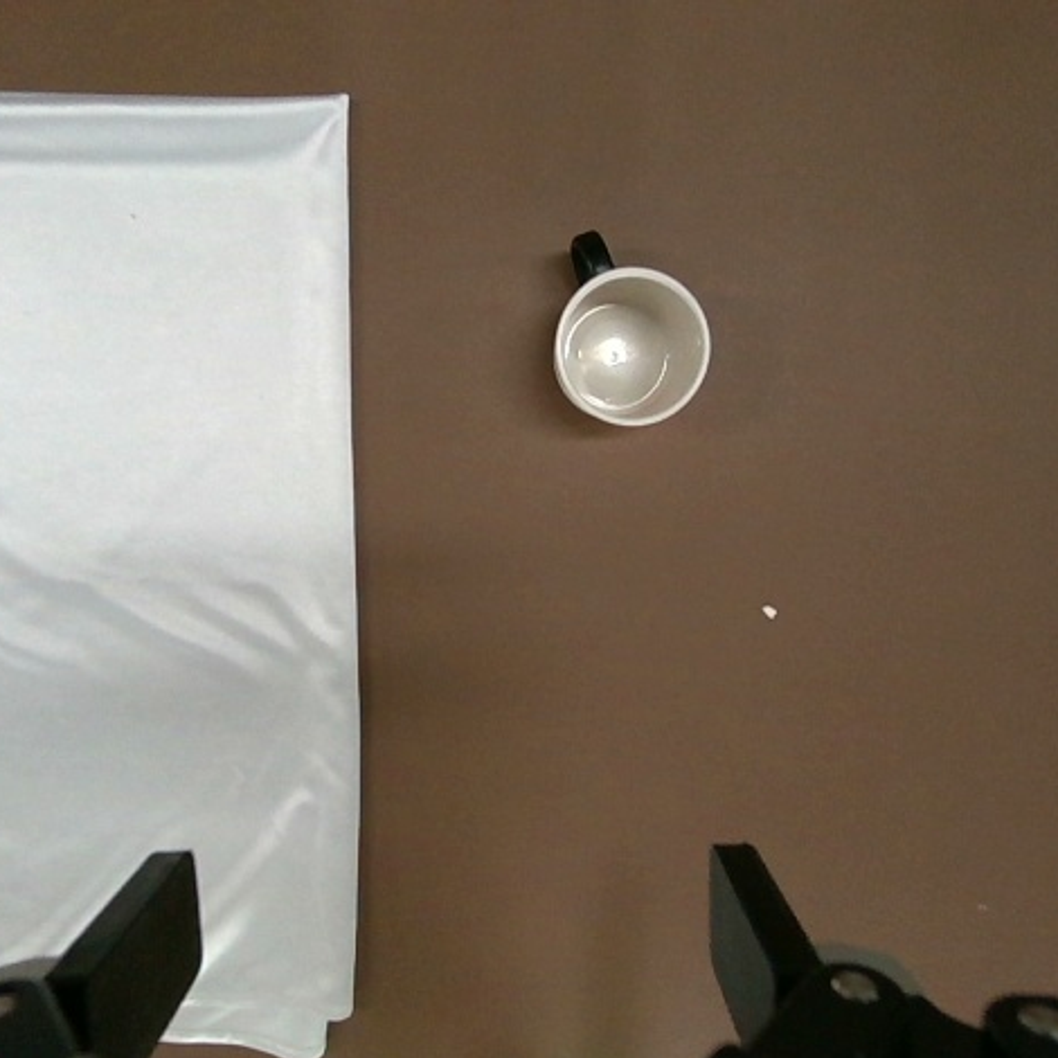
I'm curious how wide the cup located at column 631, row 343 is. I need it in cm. About 10.0 cm across.
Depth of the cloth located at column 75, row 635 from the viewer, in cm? Approximately 63.6 cm.
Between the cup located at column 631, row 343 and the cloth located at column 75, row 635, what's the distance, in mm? 454 mm
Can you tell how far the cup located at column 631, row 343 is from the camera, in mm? The cup located at column 631, row 343 sits about 605 mm away.
